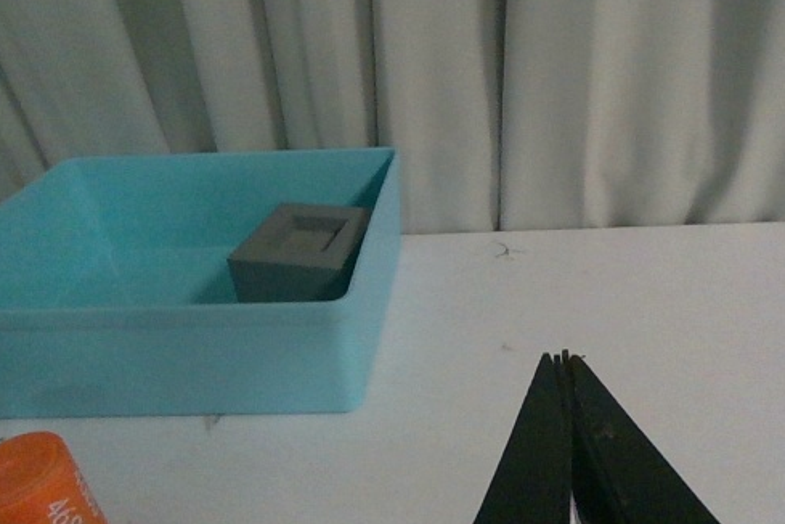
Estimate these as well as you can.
With y pointing up, when moving the mouse from the recessed cube located at [299, 256] to the orange cylinder located at [42, 523], is the vertical offset negative or positive?
a) positive b) negative
Answer: b
Suppose the robot is aiming for the recessed cube located at [299, 256] but is positioned above the orange cylinder located at [42, 523] by mistake. To fix this, should it move left or right?
a) left b) right
Answer: b
Scanning this photo from bottom to top, which do you reach first, the recessed cube located at [299, 256] or the orange cylinder located at [42, 523]?
a) the recessed cube b) the orange cylinder
Answer: b
Which way, right or left in the camera view, would the orange cylinder located at [42, 523] need to slide to close the horizontal gap with the recessed cube located at [299, 256]?
a) left b) right
Answer: b
To stretch a string straight from the camera to one object, which needs the shorter string, the recessed cube located at [299, 256] or the orange cylinder located at [42, 523]?
a) the orange cylinder b) the recessed cube
Answer: a
